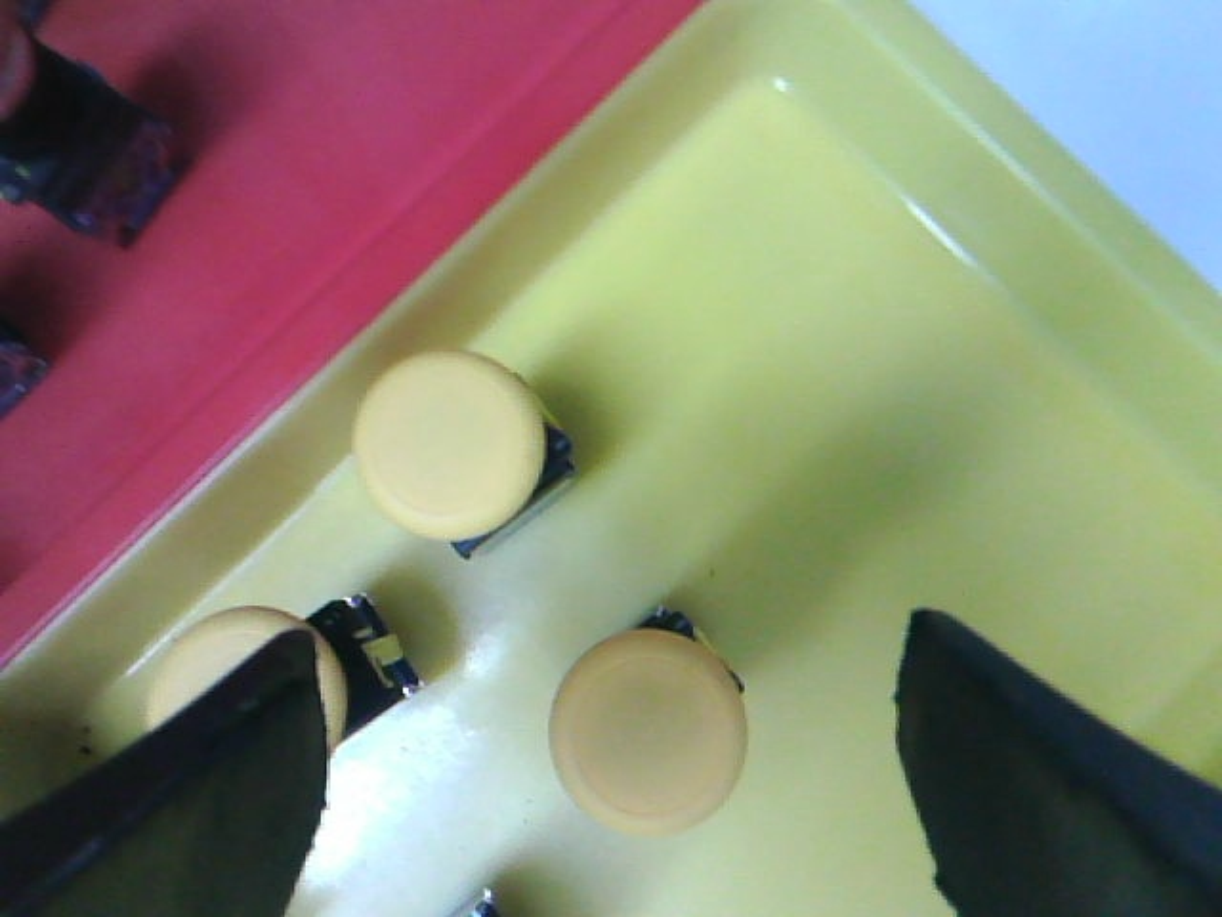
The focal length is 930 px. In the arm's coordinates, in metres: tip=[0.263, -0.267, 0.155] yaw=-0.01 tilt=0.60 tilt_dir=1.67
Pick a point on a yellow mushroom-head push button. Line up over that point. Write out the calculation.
Yellow mushroom-head push button: pixel (214, 644)
Where the gripper would land: (646, 681)
Error right in the picture ≈ -0.086 m
Error up in the picture ≈ 0.009 m
Picture right, in the arm's axes = (cos(yaw), sin(yaw)) = (cos(-0.01), sin(-0.01)) = (1.000, -0.010)
Picture up, in the arm's axes = (-sin(yaw), cos(yaw)) = (0.010, 1.000)
Move = error right · picture right + error up · picture up = -0.086 · (1.000, -0.010) + 0.009 · (0.010, 1.000) = (-0.086, 0.010) m
Target = tip + move = (0.263, -0.267) + (-0.086, 0.010) = (0.177, -0.257) m
Length of the move = √((-0.086)² + 0.010²) = 0.087 m
Lined up already (within 0.02 m)? 0.087 ≥ 0.02, so no
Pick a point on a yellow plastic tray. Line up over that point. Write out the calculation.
Yellow plastic tray: pixel (867, 367)
Where the gripper would land: (646, 681)
Error right in the picture ≈ 0.060 m
Error up in the picture ≈ 0.080 m
Picture right, in the arm's axes = (cos(yaw), sin(yaw)) = (cos(-0.01), sin(-0.01)) = (1.000, -0.010)
Picture up, in the arm's axes = (-sin(yaw), cos(yaw)) = (0.010, 1.000)
Move = error right · picture right + error up · picture up = 0.060 · (1.000, -0.010) + 0.080 · (0.010, 1.000) = (0.061, 0.079) m
Target = tip + move = (0.263, -0.267) + (0.061, 0.079) = (0.324, -0.188) m
Length of the move = √(0.061² + 0.079²) = 0.100 m
Lined up already (within 0.02 m)? 0.100 ≥ 0.02, so no
